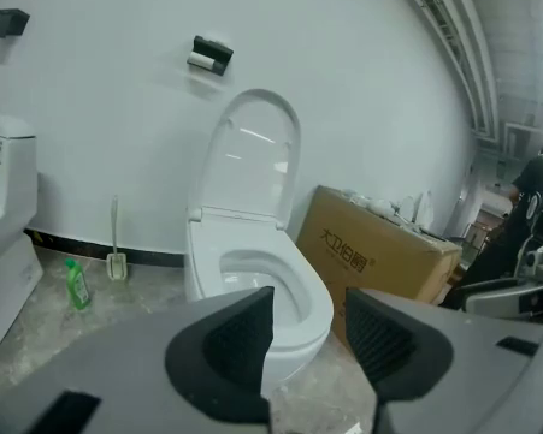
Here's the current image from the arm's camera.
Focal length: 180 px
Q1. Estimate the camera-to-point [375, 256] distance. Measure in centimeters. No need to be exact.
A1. 69cm

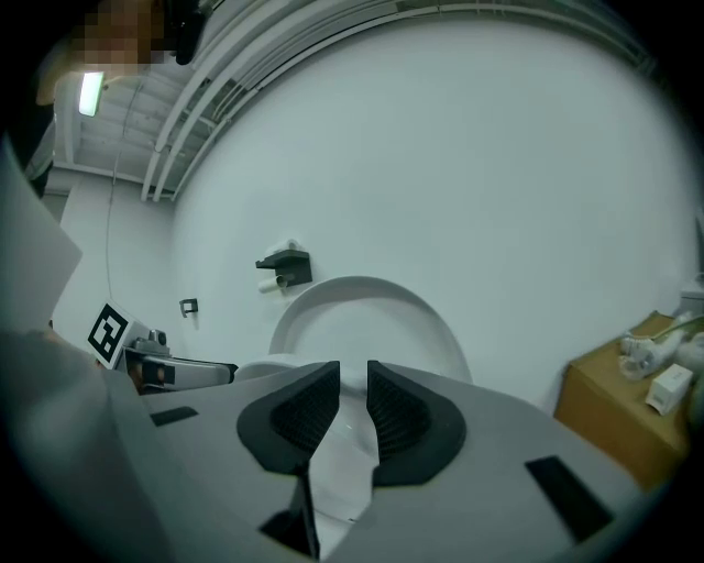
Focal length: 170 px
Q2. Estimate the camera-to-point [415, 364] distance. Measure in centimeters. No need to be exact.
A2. 21cm

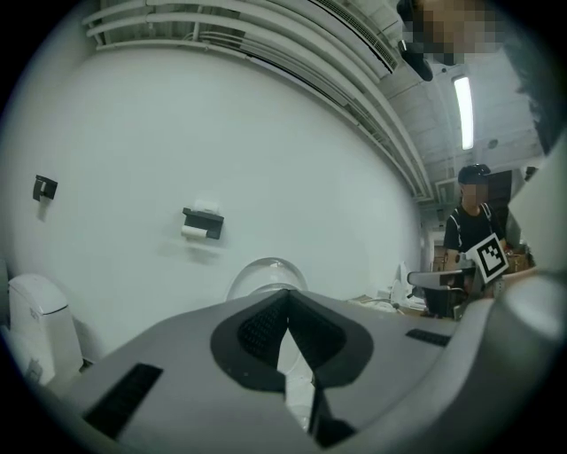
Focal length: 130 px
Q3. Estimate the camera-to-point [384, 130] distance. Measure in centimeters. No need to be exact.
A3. 120cm

